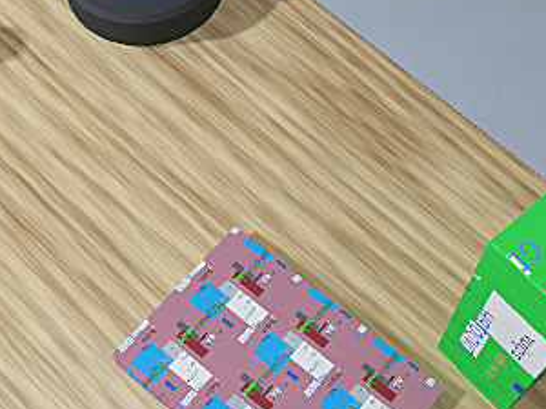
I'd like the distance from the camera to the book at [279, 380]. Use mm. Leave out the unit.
593

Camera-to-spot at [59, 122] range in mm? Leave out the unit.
693

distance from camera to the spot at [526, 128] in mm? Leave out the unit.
1730

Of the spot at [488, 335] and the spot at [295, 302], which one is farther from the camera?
spot at [295, 302]

